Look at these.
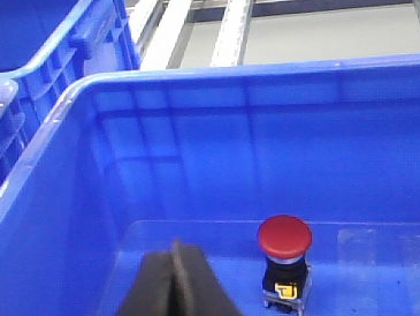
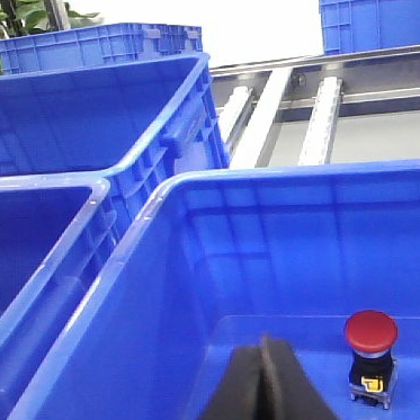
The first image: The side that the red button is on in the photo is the right.
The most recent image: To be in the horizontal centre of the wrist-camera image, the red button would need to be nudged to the left.
